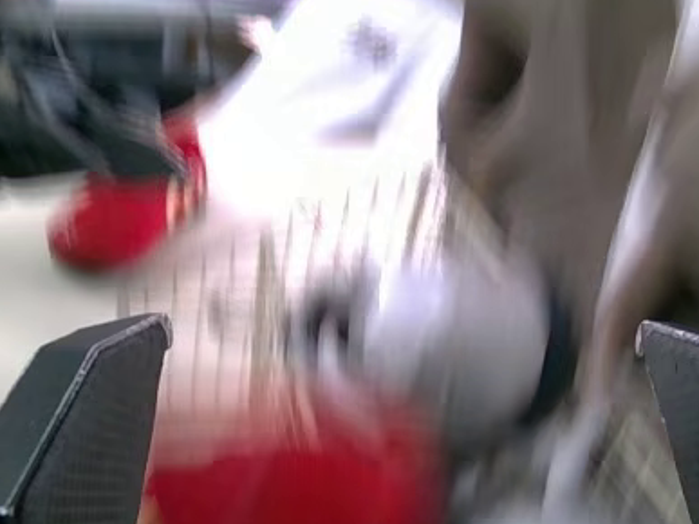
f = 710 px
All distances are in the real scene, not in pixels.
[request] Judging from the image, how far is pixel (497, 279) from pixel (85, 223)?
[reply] 33.2 cm.
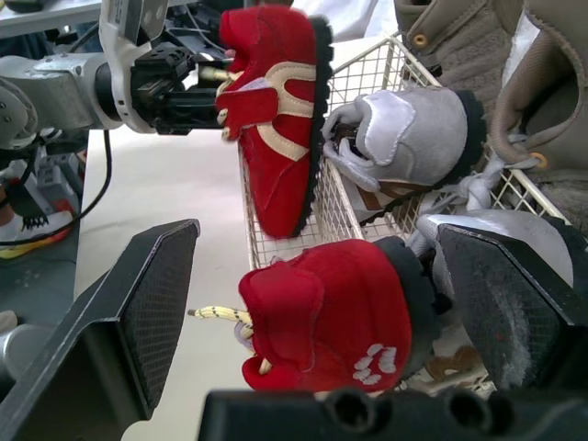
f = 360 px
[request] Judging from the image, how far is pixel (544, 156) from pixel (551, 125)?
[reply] 1.7 cm.
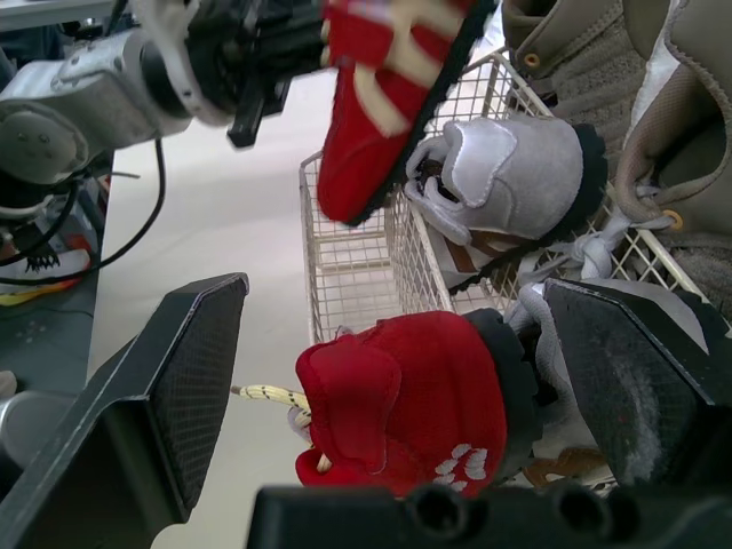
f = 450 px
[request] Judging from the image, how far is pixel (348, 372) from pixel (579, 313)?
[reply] 6.4 cm.
